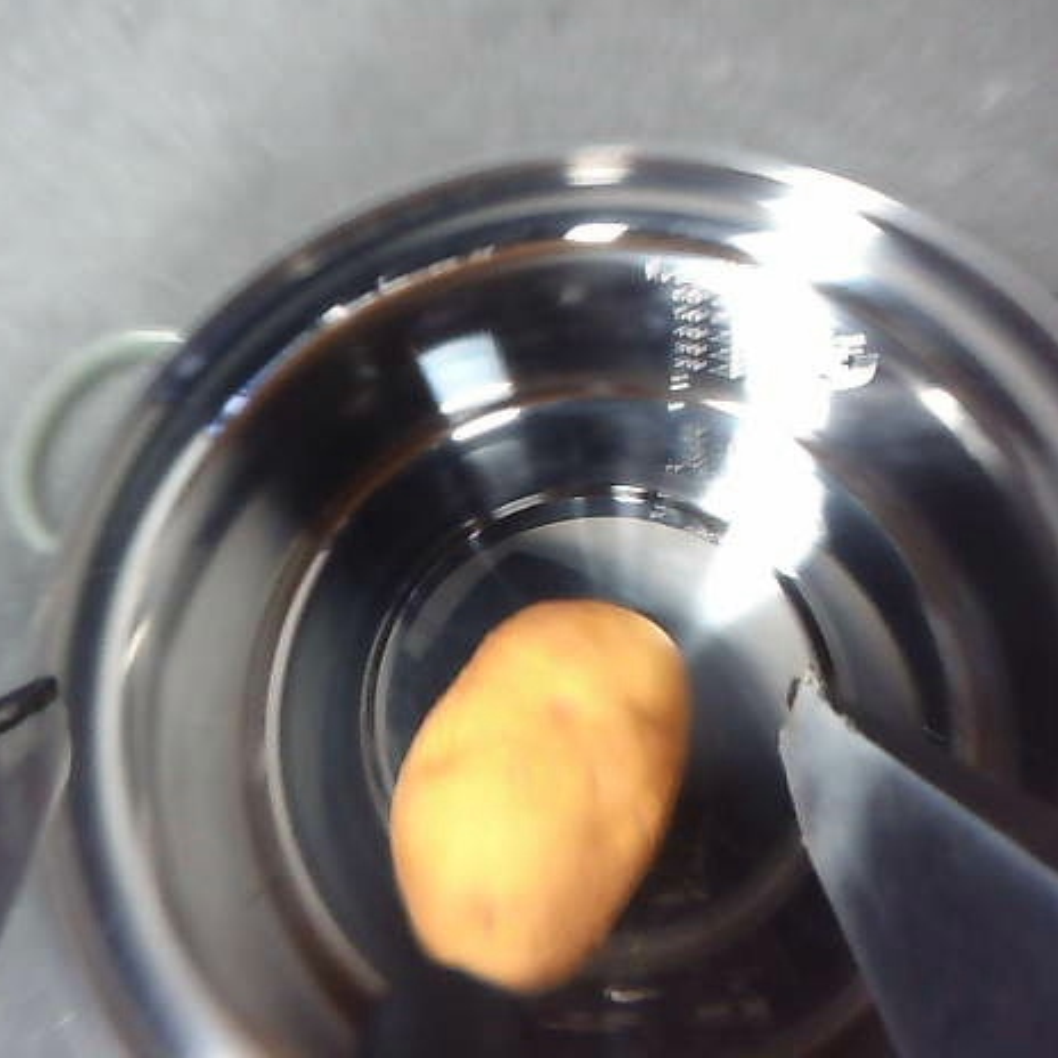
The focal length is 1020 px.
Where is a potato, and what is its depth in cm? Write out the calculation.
Position in the image: (546, 787)
Edges: (449, 968), (629, 609)
Span in the image = √((629 - 449)² + (968 - 609)²) = 402 px
Real span ≈ 9.0 cm
Distance = focal length × real span / span in the image = 1020 × 9.0 / 402 = 22.8 cm
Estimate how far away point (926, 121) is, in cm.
38.6
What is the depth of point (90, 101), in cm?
48.3
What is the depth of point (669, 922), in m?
0.274
